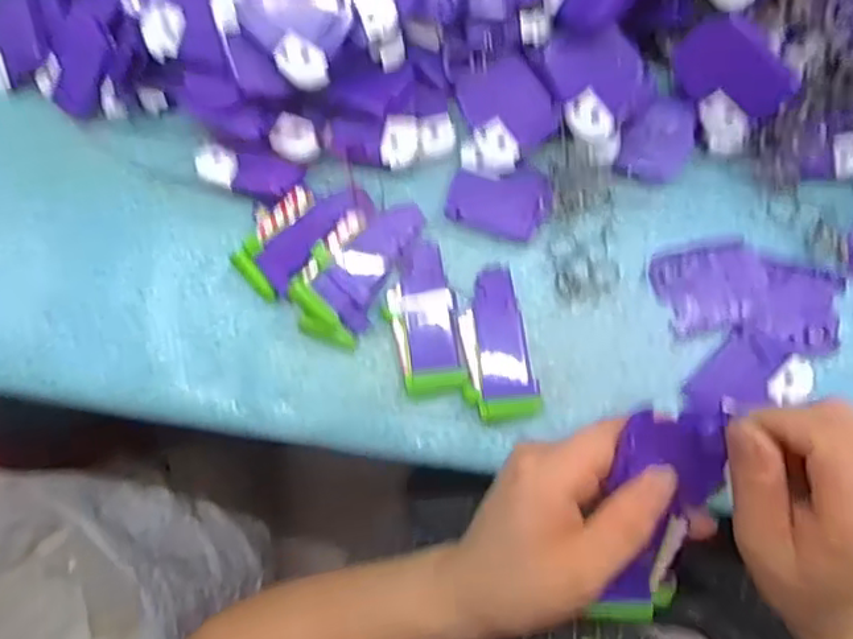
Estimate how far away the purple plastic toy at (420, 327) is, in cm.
46.0
